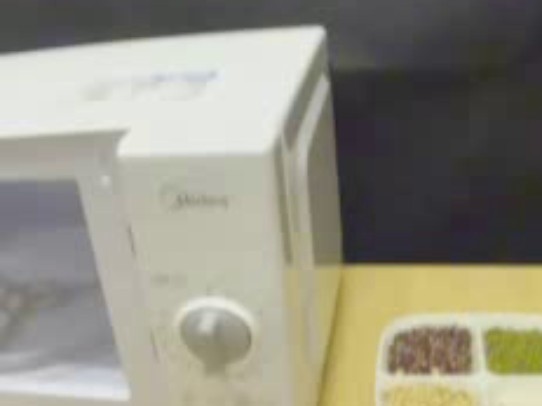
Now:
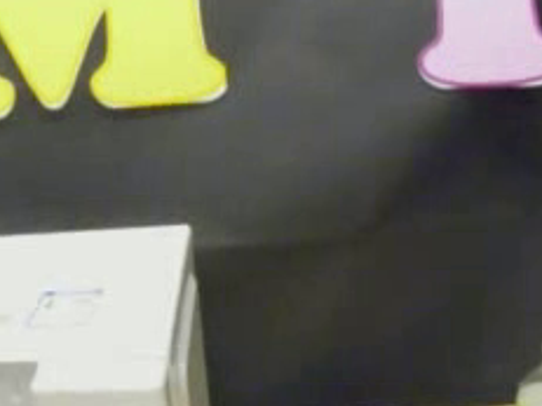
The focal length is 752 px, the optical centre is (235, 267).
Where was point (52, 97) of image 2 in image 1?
out of view
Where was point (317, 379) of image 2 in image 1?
[470, 230]
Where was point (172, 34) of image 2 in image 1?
out of view
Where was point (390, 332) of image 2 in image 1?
out of view
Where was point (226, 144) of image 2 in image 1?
out of view
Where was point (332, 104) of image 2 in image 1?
out of view
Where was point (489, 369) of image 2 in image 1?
out of view
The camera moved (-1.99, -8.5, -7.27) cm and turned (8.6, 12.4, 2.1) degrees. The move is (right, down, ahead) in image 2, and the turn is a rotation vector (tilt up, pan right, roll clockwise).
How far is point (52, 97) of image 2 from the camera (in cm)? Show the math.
Same point in image 1: out of view, so can't triangulate
Depth ≈ 83.2 cm
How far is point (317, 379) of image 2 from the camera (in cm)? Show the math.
Same point in image 1: (470, 230)
Lens distortion: too large to triangulate
Depth ≈ 92.2 cm
